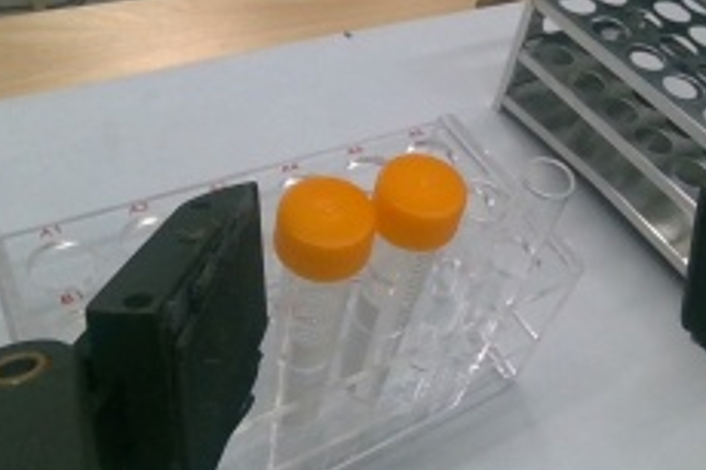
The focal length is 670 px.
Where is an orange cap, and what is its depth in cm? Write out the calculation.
Location: (323, 228)
Opposite edges: (317, 281), (331, 181)
Apparent span = sqrt((331 - 317)**2 + (281 - 181)**2) = 101 px
Real span ~ 2.1 cm
Depth = focal length * real span / apparent span = 670 * 2.1 / 101 = 13.9 cm
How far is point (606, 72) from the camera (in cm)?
31.6
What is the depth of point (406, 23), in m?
0.420
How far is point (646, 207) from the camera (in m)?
0.312
